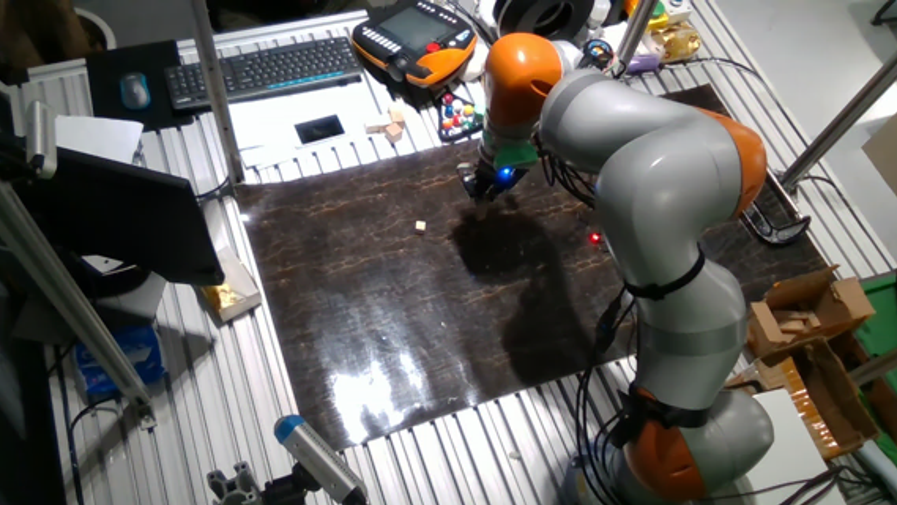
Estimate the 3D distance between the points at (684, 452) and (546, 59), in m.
0.619
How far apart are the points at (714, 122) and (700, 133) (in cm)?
4.5
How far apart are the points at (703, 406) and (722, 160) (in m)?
0.318
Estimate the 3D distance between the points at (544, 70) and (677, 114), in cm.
26.6
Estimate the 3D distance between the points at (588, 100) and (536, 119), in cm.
22.3
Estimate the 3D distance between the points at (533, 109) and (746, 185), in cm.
41.2
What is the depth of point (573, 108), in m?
0.986
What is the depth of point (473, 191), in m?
1.447
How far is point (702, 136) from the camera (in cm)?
84.3
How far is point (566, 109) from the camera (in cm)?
99.4
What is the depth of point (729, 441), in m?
0.959
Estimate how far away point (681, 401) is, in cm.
93.0
